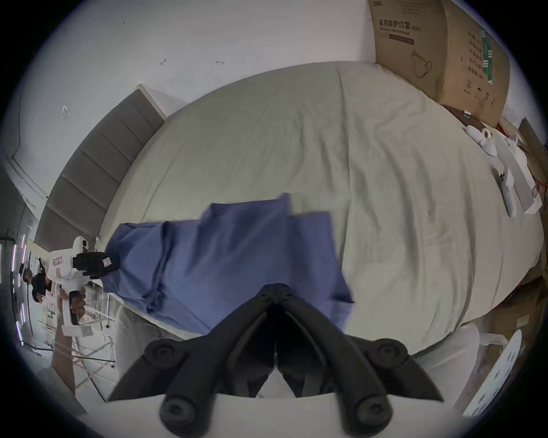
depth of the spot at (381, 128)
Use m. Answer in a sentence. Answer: That's 0.253 m.
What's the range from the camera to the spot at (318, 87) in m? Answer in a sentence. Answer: The spot at (318, 87) sits about 0.401 m away.
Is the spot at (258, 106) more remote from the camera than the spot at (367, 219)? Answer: Yep.
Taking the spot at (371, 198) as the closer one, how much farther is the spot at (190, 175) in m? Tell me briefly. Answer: 0.148 m.
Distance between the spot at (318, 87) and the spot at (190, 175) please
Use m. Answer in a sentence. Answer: It's about 0.474 m.
